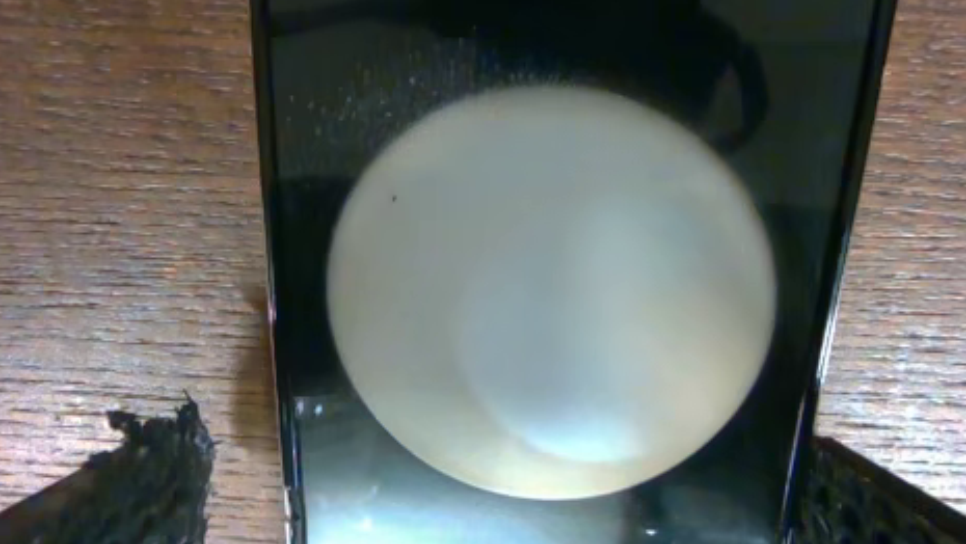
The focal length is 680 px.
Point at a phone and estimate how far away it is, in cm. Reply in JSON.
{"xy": [705, 9], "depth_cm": 7.1}
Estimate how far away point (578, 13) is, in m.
0.072
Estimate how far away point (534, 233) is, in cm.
7.6
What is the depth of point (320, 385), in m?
0.086
